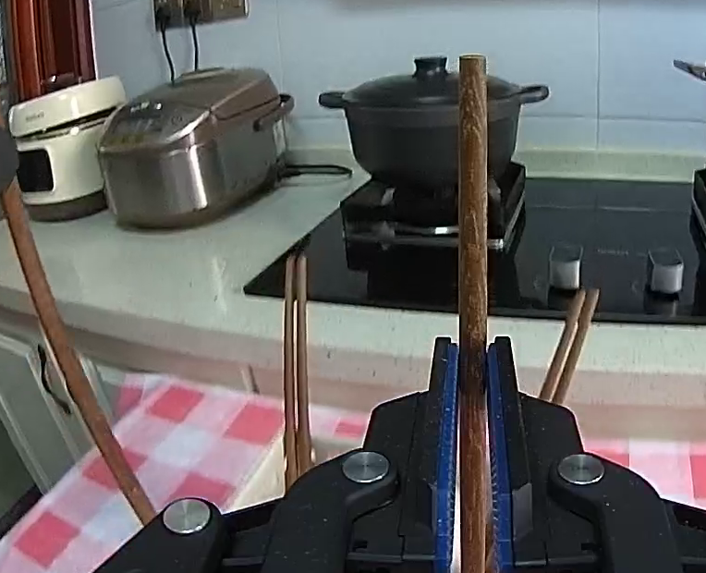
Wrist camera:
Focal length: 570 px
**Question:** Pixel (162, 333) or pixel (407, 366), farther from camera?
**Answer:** pixel (162, 333)

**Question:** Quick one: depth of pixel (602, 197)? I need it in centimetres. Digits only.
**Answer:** 77.4

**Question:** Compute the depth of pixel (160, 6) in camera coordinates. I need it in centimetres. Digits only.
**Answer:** 111.0

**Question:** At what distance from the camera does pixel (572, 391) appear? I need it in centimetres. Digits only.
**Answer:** 45.2

